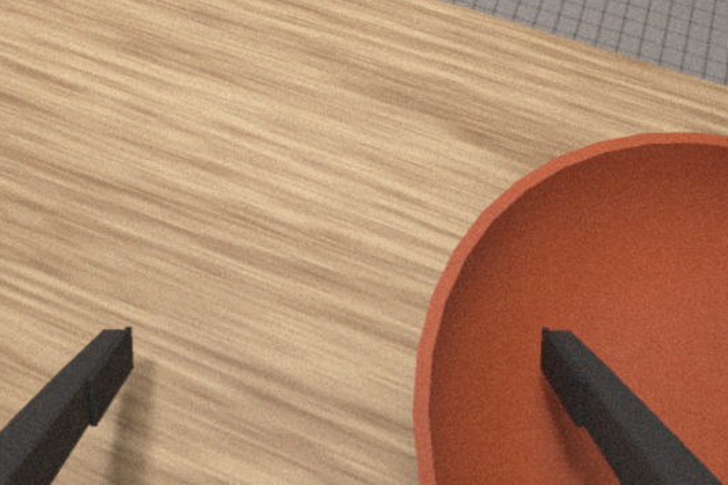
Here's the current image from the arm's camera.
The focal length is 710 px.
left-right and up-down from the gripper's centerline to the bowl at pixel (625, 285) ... Right by 0.071 metres, up by 0.007 metres
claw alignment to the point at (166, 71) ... Left by 0.051 metres, up by 0.058 metres
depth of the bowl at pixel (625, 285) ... 0.174 metres
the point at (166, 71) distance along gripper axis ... 0.066 metres
